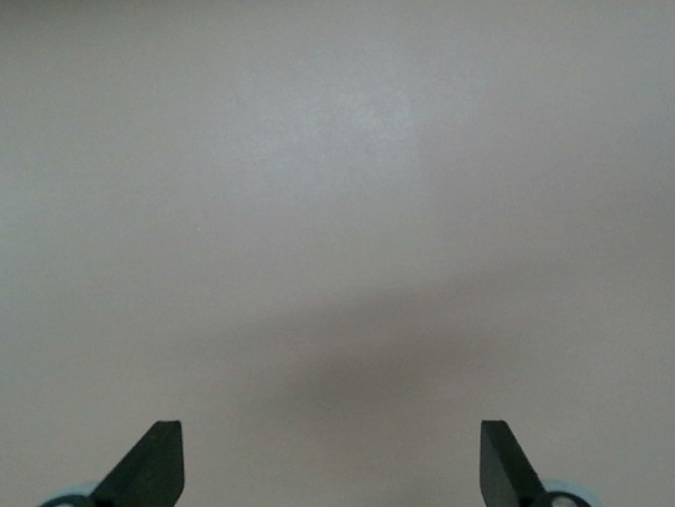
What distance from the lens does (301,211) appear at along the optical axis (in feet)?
1.95

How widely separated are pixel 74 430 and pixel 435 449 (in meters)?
0.44

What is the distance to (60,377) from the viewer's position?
62.8cm

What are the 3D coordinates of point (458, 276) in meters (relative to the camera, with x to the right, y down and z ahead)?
(0.144, 0.028, 0.595)

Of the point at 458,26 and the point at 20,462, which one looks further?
the point at 20,462

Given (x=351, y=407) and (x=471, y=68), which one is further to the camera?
(x=351, y=407)

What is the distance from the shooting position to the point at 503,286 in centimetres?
59.4

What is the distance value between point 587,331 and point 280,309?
0.37m

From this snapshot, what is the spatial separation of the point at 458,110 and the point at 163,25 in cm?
35.0

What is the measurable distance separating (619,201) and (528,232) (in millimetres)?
115

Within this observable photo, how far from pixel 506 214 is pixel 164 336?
431mm

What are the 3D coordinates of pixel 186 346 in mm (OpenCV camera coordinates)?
(-179, 110, 618)

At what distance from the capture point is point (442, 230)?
58.9cm

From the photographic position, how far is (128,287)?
24.08 inches

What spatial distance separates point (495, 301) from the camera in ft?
1.96

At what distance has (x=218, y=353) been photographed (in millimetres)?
618

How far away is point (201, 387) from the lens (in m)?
0.62

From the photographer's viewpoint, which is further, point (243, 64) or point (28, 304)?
point (28, 304)

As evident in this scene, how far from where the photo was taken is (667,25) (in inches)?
21.68

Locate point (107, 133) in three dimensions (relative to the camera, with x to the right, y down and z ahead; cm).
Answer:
(-26.5, -13.9, 59.1)

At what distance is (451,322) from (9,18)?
616 mm
